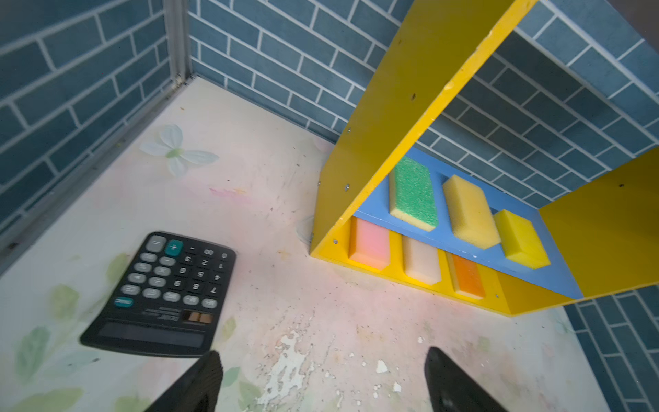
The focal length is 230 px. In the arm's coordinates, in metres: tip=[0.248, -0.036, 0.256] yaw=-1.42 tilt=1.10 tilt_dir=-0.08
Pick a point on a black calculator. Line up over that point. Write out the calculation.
Black calculator: at (160, 296)
Spot straight below the gripper: (233, 381)
Offset right in the picture ≈ -0.101 m
Offset up in the picture ≈ 0.079 m
Picture right, in the arm's axes = (cos(yaw), sin(yaw)) = (cos(-1.42), sin(-1.42)) = (0.150, -0.989)
Picture up, in the arm's axes = (-sin(yaw), cos(yaw)) = (0.989, 0.150)
Move = offset right × picture right + offset up × picture up = -0.101 × (0.150, -0.989) + 0.079 × (0.989, 0.150) = (0.063, 0.112) m
Goal = tip + move = (0.248, -0.036) + (0.063, 0.112) = (0.311, 0.076) m
Distance to move = √(0.063² + 0.112²) = 0.129 m
Lined up already (within 0.02 m)? 0.129 ≥ 0.02, so no
